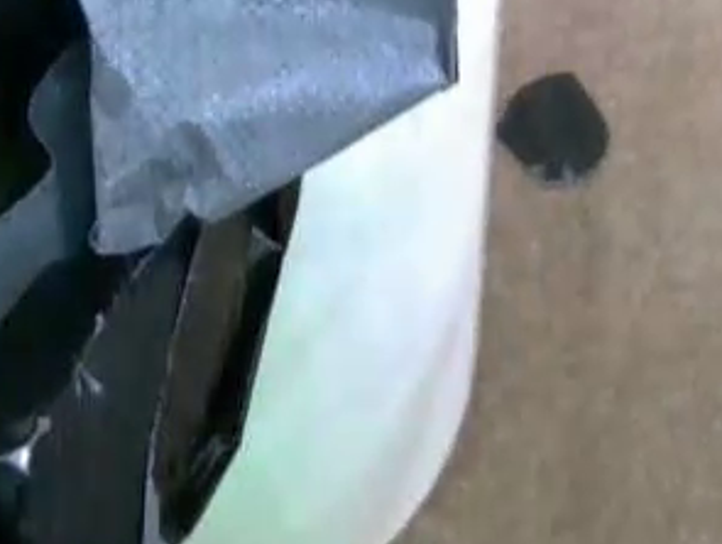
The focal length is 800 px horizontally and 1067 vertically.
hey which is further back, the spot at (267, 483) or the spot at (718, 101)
the spot at (718, 101)
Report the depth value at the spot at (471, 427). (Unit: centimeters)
40.4 cm
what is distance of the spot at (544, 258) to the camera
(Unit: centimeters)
43.7 cm
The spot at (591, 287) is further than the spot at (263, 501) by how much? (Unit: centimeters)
12.9 cm
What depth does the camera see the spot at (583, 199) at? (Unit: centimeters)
45.0 cm
